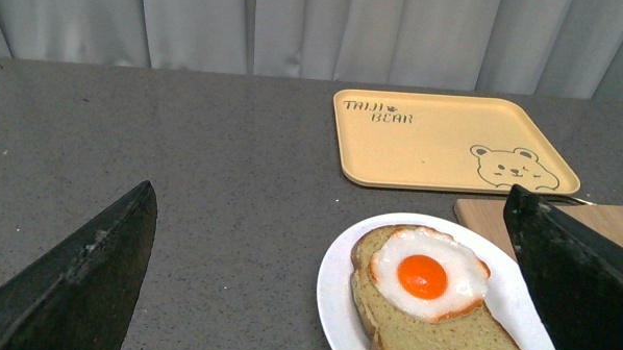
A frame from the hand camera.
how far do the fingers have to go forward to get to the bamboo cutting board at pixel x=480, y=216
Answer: 27 cm
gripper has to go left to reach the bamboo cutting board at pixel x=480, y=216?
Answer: No
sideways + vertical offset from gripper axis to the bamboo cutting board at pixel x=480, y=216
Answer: 21 cm to the right, 26 cm down
